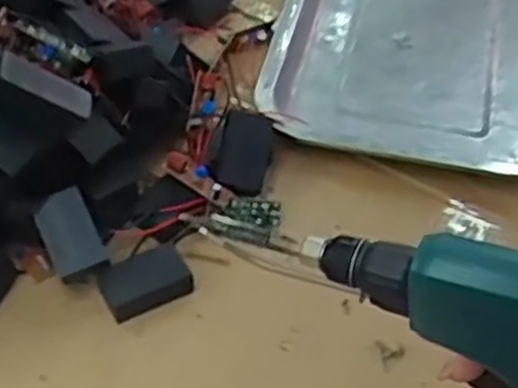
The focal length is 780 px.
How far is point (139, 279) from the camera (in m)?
0.426
